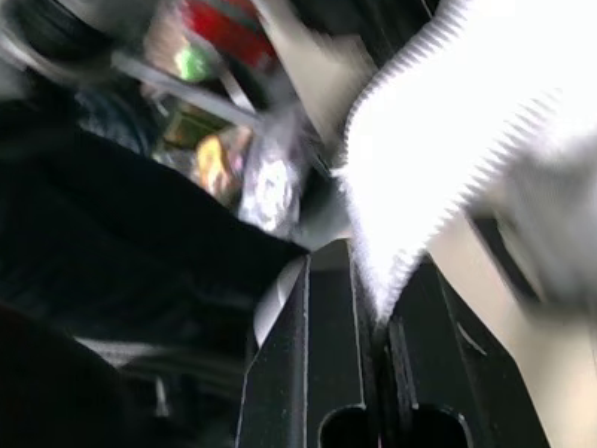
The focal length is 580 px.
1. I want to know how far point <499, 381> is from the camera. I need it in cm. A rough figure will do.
about 6 centimetres
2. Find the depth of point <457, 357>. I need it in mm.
about 66 millimetres
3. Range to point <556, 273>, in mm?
about 159 millimetres
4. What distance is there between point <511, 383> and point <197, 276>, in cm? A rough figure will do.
about 86 centimetres
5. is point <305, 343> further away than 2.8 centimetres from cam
yes
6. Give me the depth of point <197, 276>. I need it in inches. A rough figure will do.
about 35 inches
